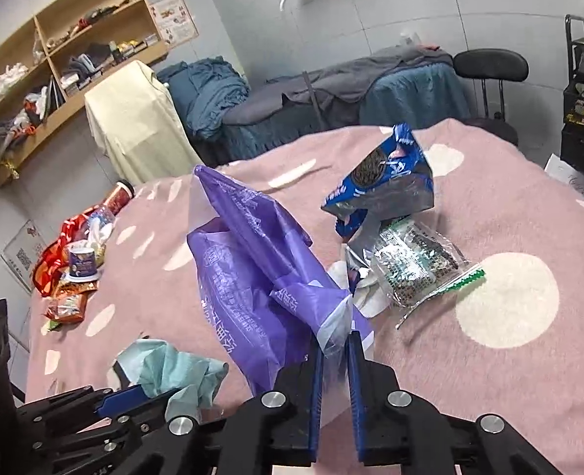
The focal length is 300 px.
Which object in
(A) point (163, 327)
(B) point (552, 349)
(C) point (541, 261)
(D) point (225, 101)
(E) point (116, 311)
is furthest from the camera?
(D) point (225, 101)

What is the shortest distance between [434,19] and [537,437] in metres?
1.442

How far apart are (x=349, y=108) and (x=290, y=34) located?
1437 mm

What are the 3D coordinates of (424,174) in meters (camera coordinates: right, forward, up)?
(0.089, 0.190, 0.045)

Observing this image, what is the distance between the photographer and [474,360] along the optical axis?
130 mm

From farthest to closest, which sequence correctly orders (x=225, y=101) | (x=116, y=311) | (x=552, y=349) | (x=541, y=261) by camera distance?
(x=225, y=101) > (x=116, y=311) > (x=541, y=261) > (x=552, y=349)

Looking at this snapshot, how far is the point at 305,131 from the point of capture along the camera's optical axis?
1.053m

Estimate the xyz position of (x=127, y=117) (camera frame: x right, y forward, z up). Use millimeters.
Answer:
(-887, 1334, 647)

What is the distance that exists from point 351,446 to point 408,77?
3.260ft

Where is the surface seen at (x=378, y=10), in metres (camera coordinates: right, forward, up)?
(0.368, 1.142, 1.149)

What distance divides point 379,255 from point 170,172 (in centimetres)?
155.4

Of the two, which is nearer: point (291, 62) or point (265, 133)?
point (265, 133)

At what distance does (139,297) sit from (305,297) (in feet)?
1.128

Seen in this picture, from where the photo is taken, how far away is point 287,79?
194.7 centimetres

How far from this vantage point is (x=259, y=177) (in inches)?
17.96

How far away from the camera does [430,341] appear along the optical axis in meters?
0.159

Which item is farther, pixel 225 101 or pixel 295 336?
pixel 225 101

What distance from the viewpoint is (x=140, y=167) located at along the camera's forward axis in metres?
1.435

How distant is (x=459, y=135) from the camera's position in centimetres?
29.0

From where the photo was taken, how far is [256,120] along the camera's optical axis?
1.303 meters

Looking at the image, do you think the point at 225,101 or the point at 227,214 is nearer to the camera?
the point at 227,214

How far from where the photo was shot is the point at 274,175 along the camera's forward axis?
42.7cm

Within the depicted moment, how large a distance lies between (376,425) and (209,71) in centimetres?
264.4
